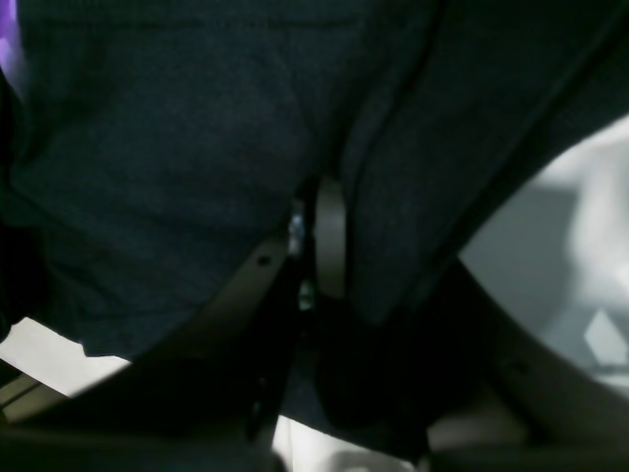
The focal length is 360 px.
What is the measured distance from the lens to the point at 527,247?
3.57 inches

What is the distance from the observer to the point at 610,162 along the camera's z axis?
7.5 cm

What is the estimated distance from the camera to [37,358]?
0.277 meters

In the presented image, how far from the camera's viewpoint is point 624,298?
0.267 feet

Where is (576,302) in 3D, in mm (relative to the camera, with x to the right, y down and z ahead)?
(69, 18, 88)

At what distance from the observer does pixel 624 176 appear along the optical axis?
7.4 cm

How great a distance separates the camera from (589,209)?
80mm

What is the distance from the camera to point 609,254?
0.080 m

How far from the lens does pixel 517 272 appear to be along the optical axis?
0.094m

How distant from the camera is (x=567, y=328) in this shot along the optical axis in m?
0.091
